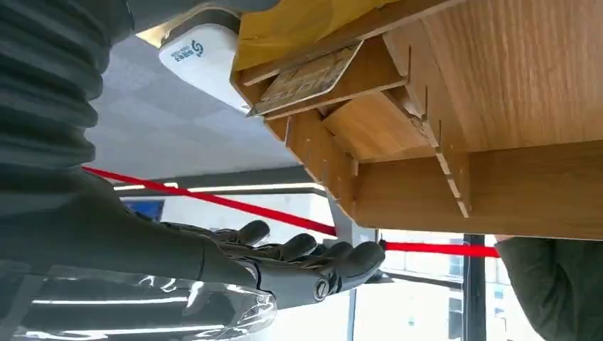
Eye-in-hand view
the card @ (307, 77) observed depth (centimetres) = 15
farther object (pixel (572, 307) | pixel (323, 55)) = pixel (572, 307)
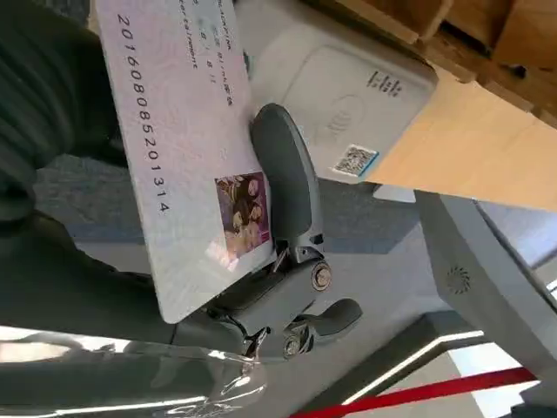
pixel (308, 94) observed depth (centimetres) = 19
